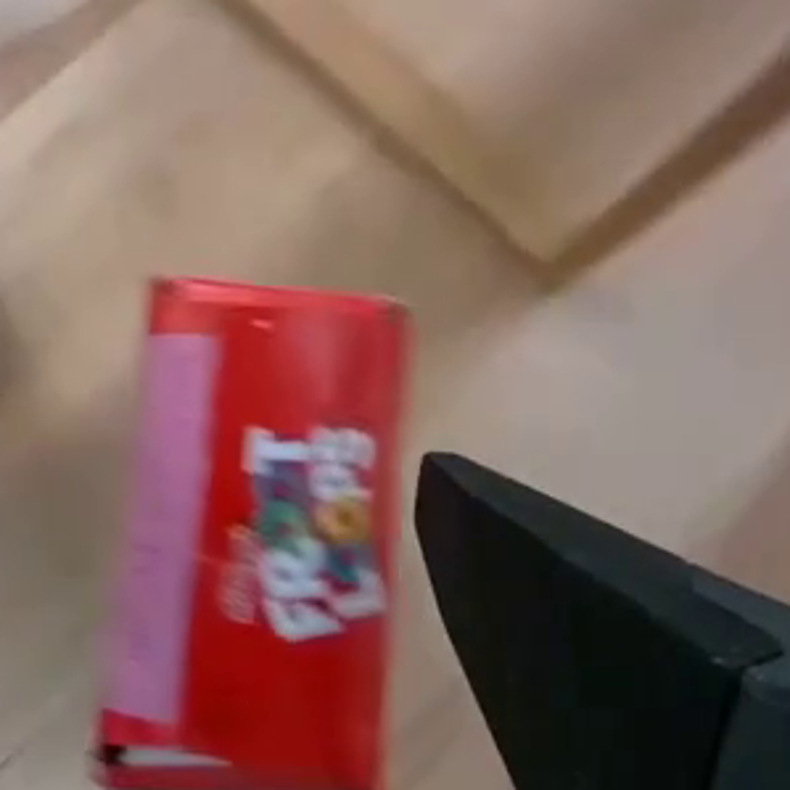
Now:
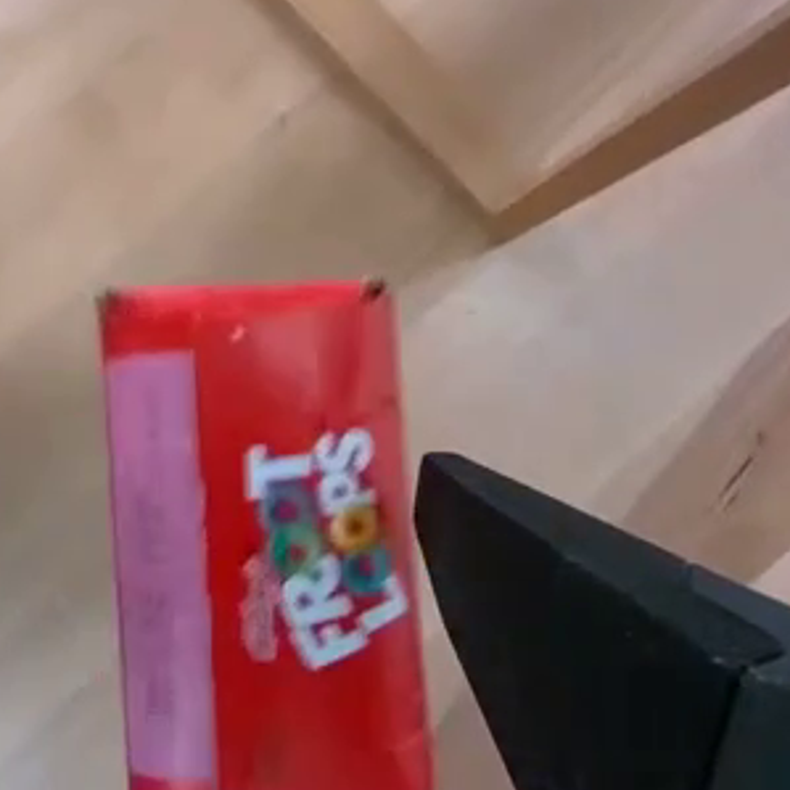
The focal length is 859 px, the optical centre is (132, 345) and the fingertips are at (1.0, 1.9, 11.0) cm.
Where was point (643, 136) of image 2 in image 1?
[682, 176]
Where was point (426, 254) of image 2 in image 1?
[480, 305]
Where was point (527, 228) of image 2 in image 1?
[578, 277]
